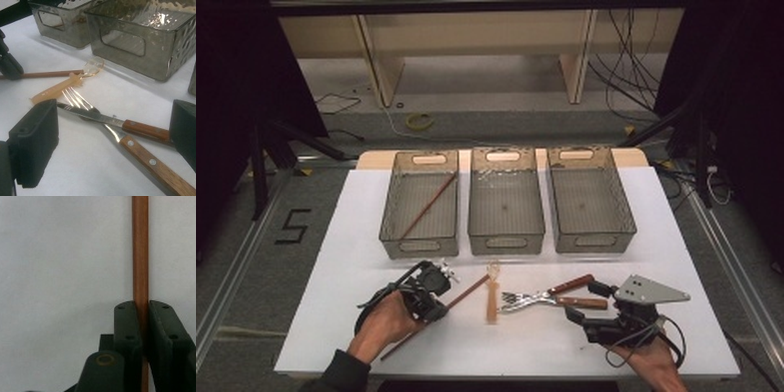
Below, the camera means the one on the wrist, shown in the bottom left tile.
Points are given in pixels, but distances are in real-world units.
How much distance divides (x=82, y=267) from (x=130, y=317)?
3.9 centimetres

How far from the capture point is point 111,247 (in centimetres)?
11.1

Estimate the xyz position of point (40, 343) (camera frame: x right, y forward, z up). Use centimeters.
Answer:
(-2.6, 11.3, -2.3)

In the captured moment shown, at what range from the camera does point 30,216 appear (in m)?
0.115

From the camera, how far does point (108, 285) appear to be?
11.1 cm

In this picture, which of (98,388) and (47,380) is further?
(47,380)

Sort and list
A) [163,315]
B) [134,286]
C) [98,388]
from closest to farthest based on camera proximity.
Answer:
1. [98,388]
2. [163,315]
3. [134,286]

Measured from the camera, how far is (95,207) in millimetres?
112

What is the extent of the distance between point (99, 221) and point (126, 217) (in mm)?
13

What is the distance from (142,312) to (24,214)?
0.230 feet

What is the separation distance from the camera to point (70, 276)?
0.113m

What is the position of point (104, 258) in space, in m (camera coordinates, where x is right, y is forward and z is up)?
(0.003, 0.111, 0.016)

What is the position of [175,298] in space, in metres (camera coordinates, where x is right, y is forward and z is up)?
(0.036, 0.107, -0.002)

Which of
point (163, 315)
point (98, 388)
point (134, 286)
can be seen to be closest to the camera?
point (98, 388)

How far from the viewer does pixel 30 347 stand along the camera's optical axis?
4.48 inches

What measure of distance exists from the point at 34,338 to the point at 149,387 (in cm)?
5.6

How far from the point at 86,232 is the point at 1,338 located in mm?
63

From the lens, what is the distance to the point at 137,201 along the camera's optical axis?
10.6cm

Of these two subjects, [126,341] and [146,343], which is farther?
[146,343]

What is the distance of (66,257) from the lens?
11.3 cm

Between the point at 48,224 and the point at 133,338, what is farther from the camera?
the point at 48,224

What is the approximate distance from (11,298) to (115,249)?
5.3 centimetres

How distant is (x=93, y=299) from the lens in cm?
11.1
